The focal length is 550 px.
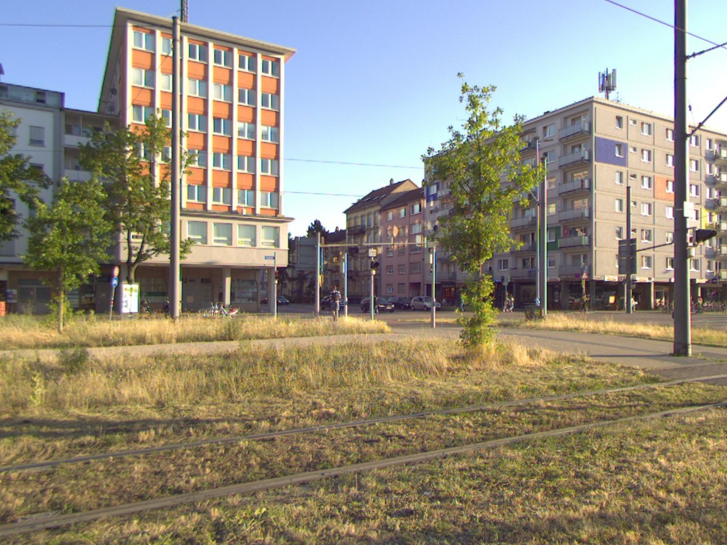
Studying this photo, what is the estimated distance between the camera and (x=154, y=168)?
44.7 meters

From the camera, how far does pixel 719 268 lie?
6522 centimetres

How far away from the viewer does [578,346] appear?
13572mm

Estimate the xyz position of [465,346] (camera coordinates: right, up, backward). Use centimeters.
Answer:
(210, -147, -1129)

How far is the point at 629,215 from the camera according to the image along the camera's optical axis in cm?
5861

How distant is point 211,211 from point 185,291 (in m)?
9.54

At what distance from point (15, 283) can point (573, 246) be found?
51769mm

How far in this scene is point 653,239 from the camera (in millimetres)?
60527

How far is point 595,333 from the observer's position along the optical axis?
17.2m

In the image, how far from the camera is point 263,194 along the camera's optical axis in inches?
1941

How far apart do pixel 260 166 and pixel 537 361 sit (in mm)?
46275

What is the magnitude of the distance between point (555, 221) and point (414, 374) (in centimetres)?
5427

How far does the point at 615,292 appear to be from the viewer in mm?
58432

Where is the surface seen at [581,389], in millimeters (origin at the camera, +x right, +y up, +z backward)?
(3399, -1759, -8506)

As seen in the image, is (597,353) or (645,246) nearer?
(597,353)

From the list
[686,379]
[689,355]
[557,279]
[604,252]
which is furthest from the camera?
[557,279]

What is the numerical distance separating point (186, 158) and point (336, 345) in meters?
30.0

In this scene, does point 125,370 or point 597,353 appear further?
point 597,353

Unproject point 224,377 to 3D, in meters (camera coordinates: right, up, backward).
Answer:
(-2.15, -1.57, -8.65)

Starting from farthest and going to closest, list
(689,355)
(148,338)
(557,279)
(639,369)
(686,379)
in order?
(557,279) > (148,338) > (689,355) > (639,369) > (686,379)

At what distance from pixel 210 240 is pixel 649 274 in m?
46.1

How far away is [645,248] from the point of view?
59.8 meters

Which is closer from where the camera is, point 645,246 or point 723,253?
point 645,246
